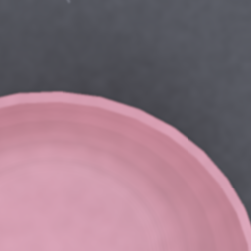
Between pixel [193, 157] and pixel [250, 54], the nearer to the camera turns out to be pixel [193, 157].
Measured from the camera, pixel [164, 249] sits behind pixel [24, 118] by 3 cm.
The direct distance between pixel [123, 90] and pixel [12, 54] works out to 4 cm.
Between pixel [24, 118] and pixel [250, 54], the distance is 9 cm.
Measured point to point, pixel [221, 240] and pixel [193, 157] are 4 cm apart.
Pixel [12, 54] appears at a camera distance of 16 cm.
